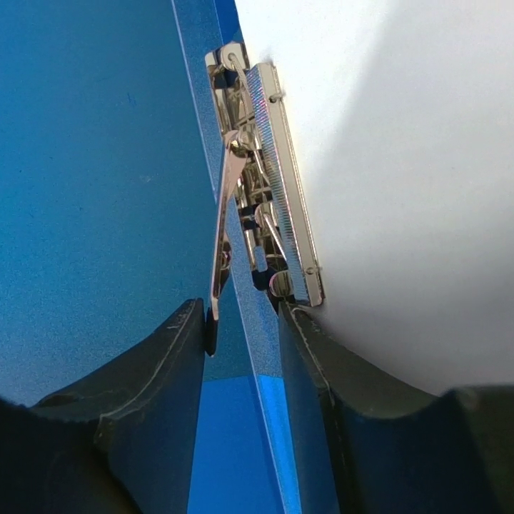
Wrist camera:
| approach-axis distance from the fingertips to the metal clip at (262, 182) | 2 centimeters |
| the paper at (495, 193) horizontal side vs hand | right |
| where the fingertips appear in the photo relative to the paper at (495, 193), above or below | below |
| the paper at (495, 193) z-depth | 8 centimeters |
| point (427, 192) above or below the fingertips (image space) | above |
